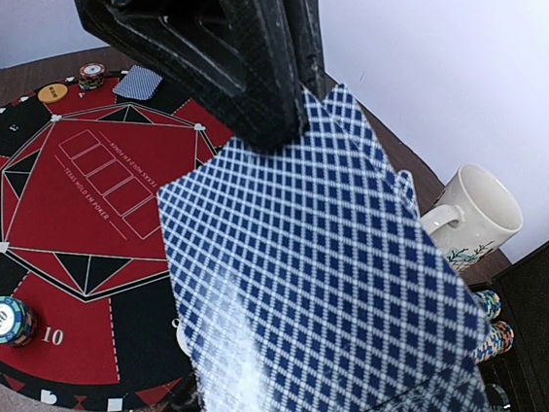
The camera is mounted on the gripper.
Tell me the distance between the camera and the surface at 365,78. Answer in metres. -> 0.60
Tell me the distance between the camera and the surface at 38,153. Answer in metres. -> 0.33
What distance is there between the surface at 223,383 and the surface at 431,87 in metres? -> 0.56
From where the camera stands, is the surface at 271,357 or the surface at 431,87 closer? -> surface at 271,357
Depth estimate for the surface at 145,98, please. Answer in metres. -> 0.44
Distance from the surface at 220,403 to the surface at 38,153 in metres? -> 0.40
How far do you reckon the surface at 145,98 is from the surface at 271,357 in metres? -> 0.46
